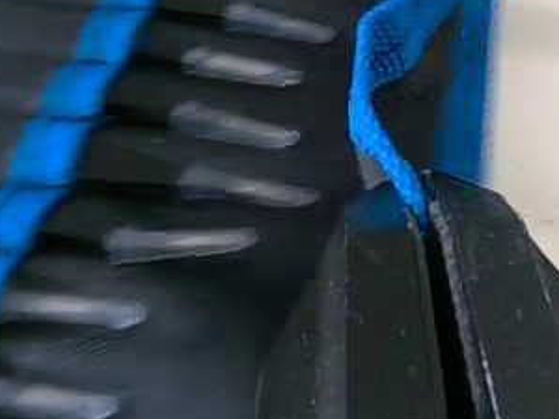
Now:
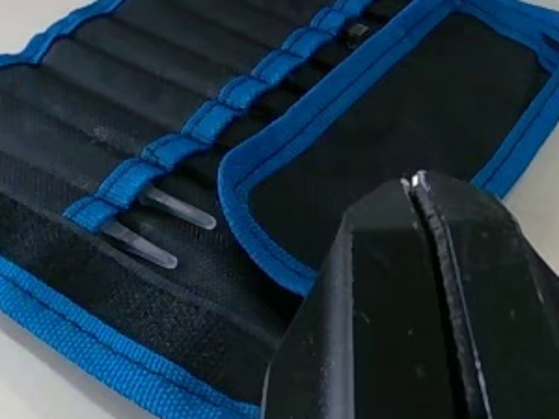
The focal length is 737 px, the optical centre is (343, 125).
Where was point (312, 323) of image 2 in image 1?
on the gripper
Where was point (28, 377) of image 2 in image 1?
out of view
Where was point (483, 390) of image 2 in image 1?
on the gripper
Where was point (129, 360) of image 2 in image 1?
out of view
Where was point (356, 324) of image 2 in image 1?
on the gripper
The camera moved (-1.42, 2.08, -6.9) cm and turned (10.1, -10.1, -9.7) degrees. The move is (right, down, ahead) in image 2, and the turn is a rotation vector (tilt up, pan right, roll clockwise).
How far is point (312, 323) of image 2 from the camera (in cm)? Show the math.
In image 1: it moves with the camera, so can't triangulate
Estimated depth ≈ 6.8 cm
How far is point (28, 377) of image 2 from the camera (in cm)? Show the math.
In image 1: out of view, so can't triangulate
Estimated depth ≈ 16.3 cm
